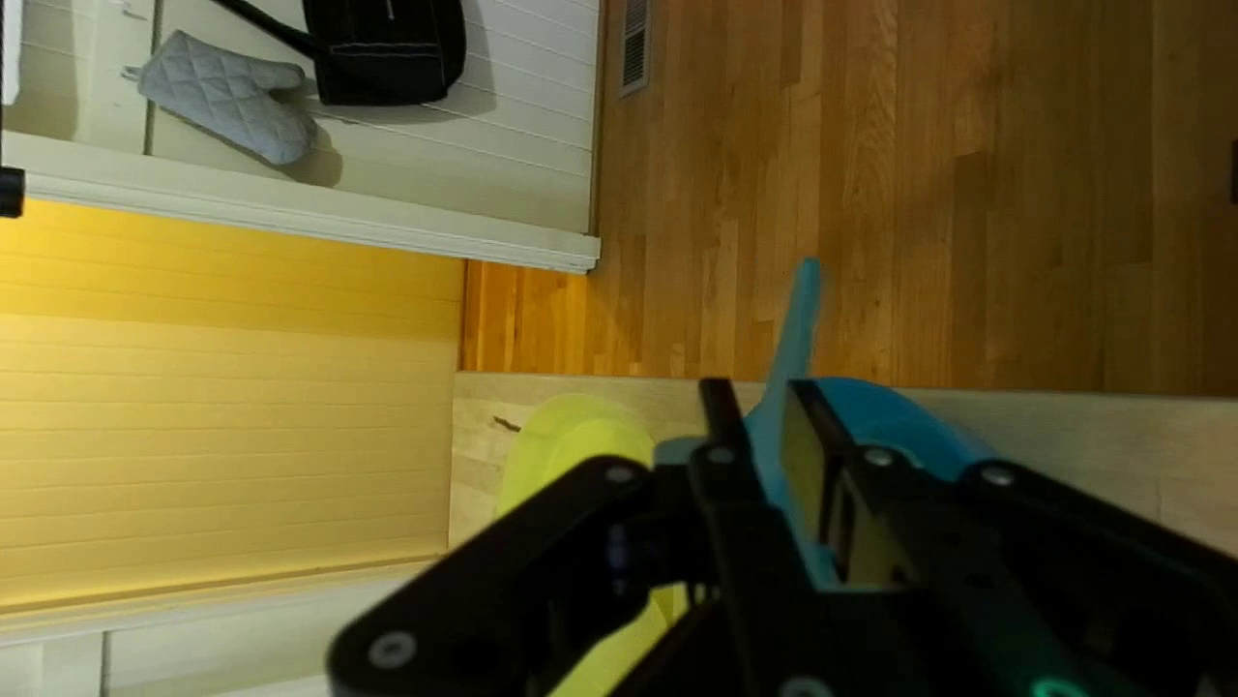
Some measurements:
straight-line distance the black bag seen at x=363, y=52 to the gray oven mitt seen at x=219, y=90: 331 mm
